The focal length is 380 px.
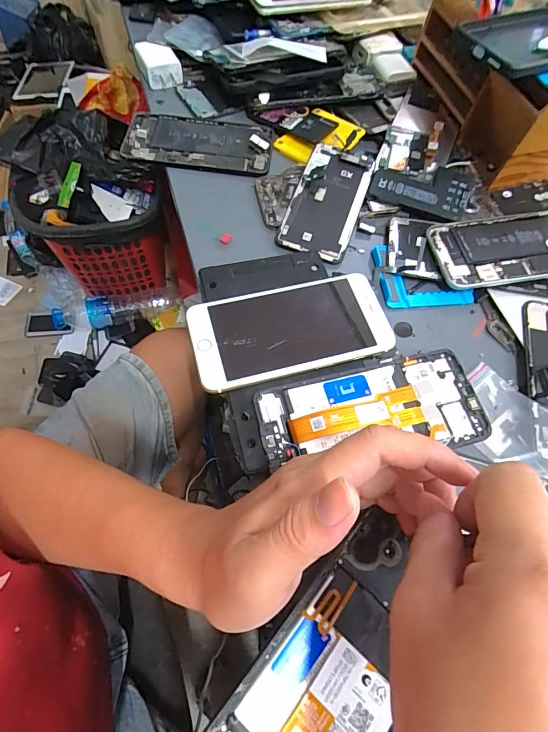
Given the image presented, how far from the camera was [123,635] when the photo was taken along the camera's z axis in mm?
443

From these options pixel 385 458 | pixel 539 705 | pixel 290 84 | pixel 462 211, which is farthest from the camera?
pixel 290 84

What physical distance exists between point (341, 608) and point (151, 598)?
15.97 inches

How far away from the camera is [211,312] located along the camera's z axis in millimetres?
305

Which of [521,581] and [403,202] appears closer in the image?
[521,581]

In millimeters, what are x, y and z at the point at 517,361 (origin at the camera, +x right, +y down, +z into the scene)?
(208, -4, 327)

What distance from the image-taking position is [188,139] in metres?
0.418

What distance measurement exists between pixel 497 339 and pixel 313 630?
272 mm

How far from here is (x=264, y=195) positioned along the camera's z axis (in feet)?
1.284

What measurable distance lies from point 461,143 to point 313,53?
19.6 cm

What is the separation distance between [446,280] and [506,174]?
0.153 m

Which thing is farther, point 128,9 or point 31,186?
point 31,186

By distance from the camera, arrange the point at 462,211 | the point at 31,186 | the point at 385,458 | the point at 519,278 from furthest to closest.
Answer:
the point at 31,186, the point at 462,211, the point at 519,278, the point at 385,458

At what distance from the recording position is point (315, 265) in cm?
34.1

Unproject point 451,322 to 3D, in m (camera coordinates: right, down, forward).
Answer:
(0.158, -0.039, 0.342)

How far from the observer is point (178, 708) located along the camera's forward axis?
0.474 meters

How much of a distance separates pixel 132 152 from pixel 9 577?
0.395 meters

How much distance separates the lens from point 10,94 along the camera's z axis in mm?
1338

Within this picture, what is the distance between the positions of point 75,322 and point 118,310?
4.67 inches

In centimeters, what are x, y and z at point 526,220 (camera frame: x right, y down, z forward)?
(24.5, -14.2, 37.3)

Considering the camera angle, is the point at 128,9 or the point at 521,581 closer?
the point at 521,581

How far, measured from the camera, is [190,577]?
0.686 ft

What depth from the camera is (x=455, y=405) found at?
289mm
